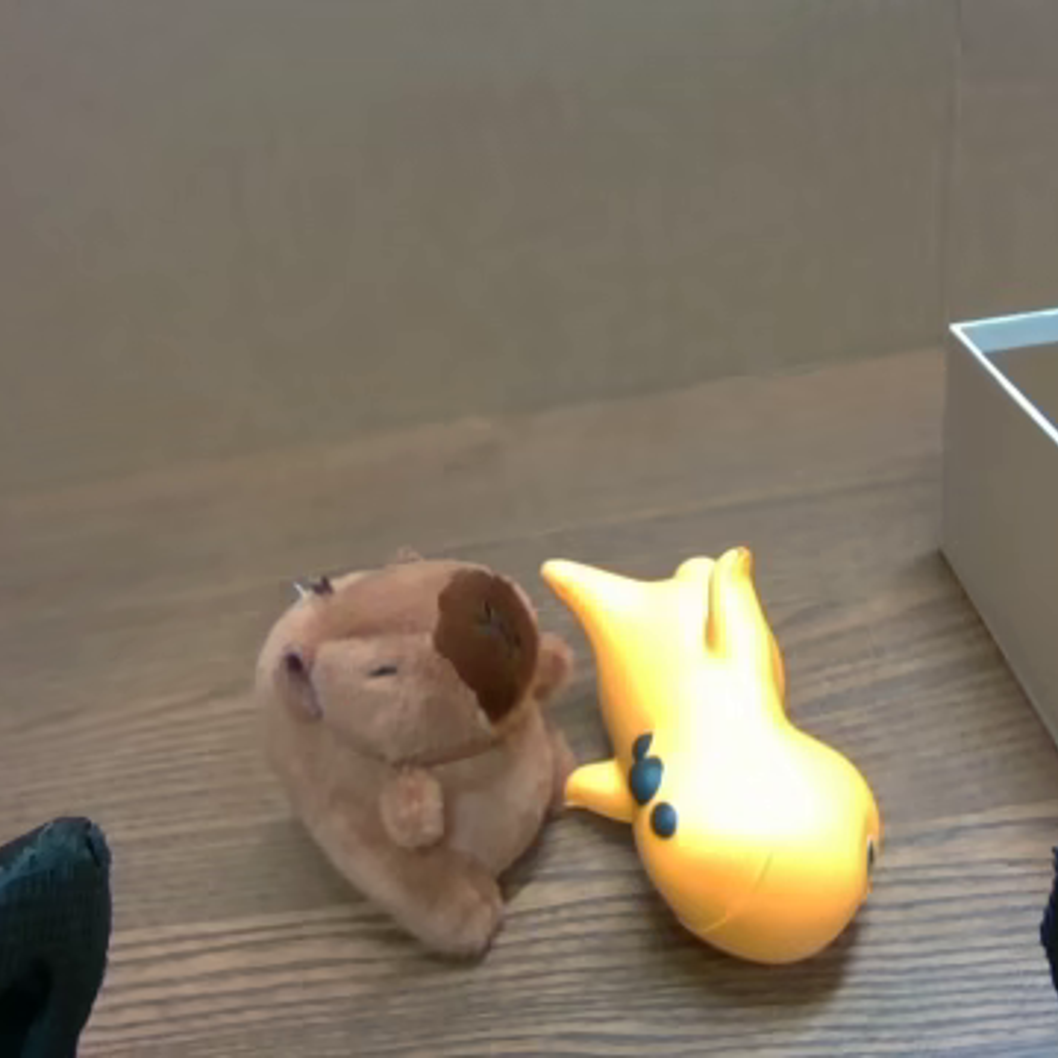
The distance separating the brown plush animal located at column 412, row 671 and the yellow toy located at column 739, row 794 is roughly 3.5in.
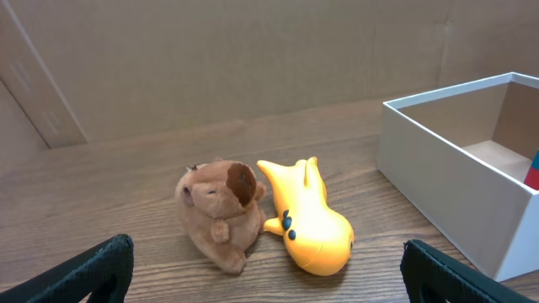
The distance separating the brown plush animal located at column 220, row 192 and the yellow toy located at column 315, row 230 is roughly 3.5in.
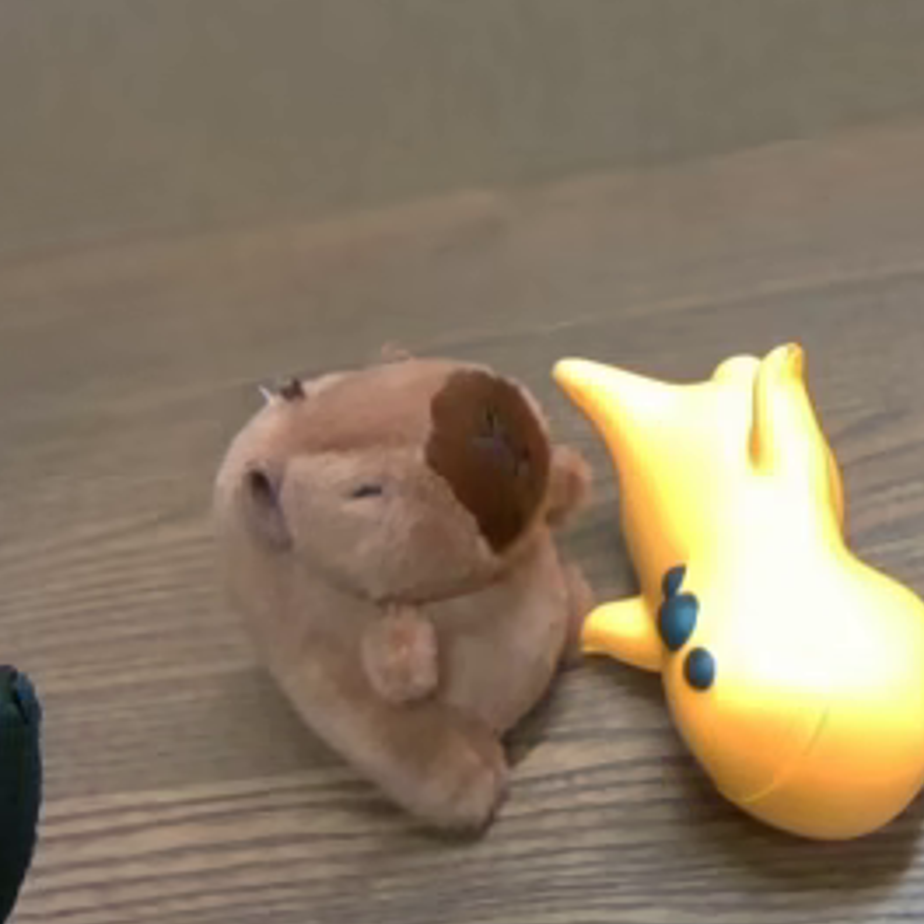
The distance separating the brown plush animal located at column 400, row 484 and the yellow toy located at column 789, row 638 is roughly 3.5in.
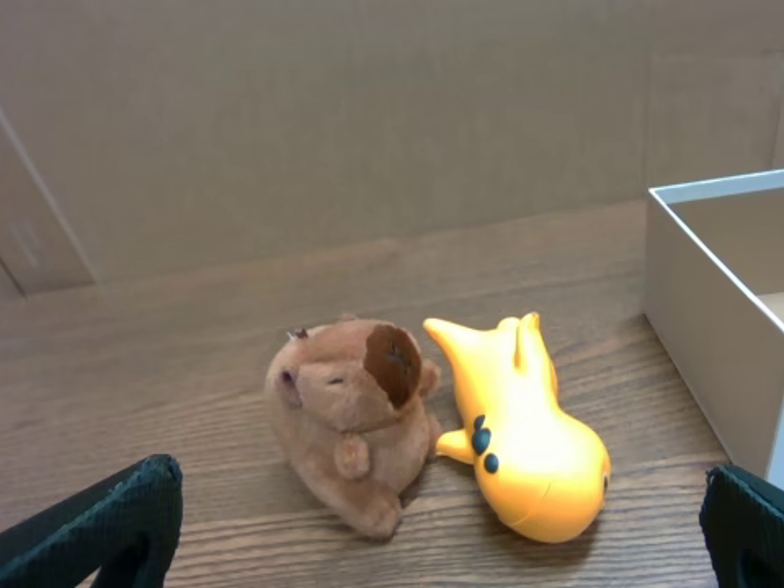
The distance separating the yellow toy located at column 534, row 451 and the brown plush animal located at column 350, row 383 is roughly 3.5in.
